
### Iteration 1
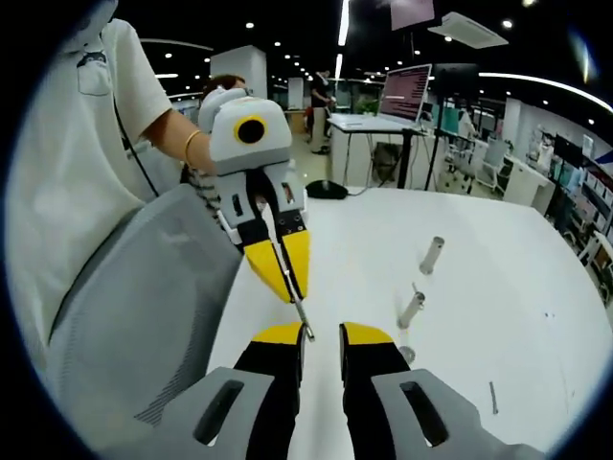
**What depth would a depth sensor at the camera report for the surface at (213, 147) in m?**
0.145 m

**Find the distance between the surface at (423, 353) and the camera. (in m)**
0.192 m

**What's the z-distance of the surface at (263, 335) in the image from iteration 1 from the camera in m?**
0.086 m

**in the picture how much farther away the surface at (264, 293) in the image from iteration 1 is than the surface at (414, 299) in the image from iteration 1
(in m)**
0.078 m


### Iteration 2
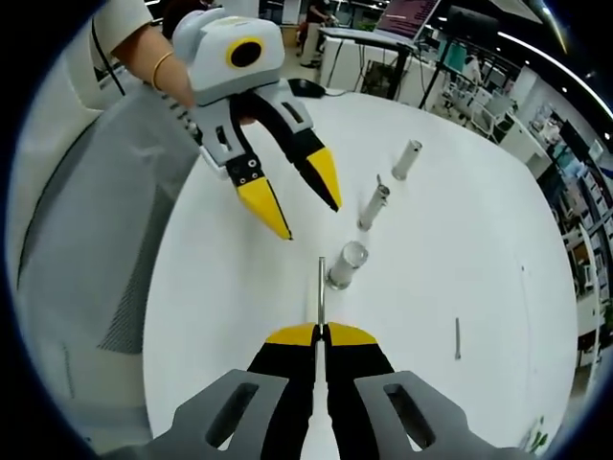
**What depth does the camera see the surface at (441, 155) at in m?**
0.339 m

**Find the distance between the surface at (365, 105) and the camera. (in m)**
0.395 m

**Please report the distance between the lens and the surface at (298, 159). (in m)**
0.149 m

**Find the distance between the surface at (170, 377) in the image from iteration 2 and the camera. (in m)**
0.123 m

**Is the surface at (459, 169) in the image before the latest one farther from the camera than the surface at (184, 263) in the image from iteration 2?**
yes


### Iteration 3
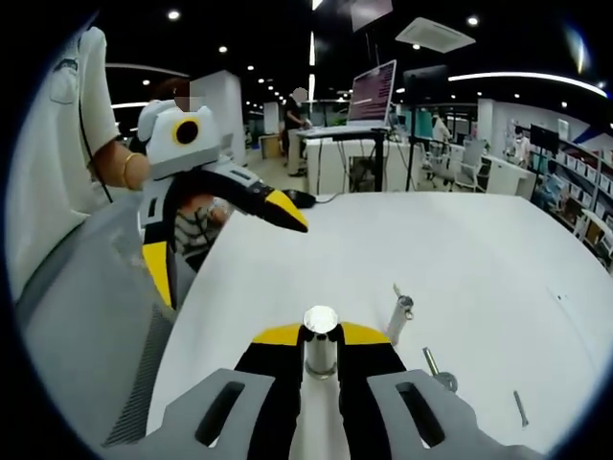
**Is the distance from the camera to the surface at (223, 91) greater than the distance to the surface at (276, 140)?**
no

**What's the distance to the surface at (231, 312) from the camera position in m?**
0.207 m


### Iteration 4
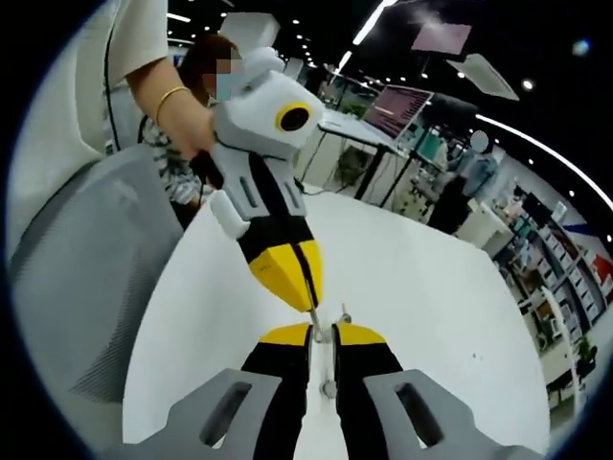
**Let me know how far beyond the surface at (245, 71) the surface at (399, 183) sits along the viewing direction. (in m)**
1.932 m

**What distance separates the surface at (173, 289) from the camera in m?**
0.212 m


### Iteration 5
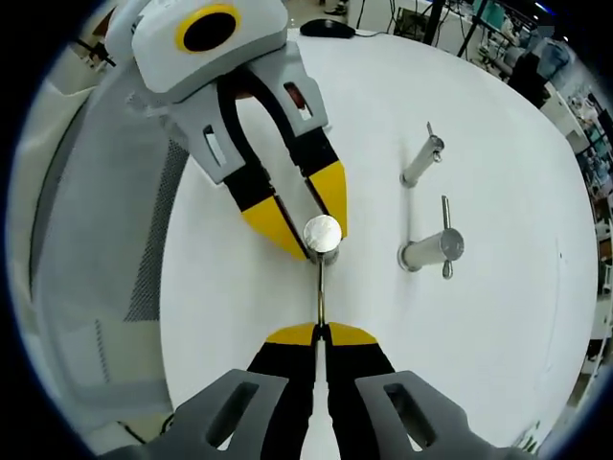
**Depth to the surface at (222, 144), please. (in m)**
0.093 m

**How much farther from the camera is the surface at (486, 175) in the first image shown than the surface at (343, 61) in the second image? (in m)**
0.455 m

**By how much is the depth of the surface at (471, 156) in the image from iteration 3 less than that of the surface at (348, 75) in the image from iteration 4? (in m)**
2.203 m

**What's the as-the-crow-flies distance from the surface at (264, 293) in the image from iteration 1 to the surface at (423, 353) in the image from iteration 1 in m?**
0.228 m

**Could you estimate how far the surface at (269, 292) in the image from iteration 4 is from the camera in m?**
0.271 m

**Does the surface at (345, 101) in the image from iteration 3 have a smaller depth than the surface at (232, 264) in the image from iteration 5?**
no

